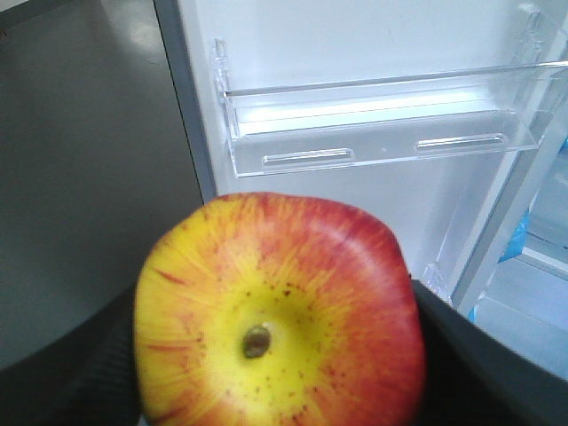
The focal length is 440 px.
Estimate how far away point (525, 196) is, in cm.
53.4
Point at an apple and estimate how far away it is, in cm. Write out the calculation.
Pixel: (277, 312)
Edges: (135, 309), (416, 309)
Apparent size = 416 - 135 = 281 px
True size ≈ 5.8 cm
Distance from the camera = focal length * true size / apparent size = 440 * 5.8 / 281 = 9.1 cm
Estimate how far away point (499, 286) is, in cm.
131.2
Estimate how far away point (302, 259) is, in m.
0.092
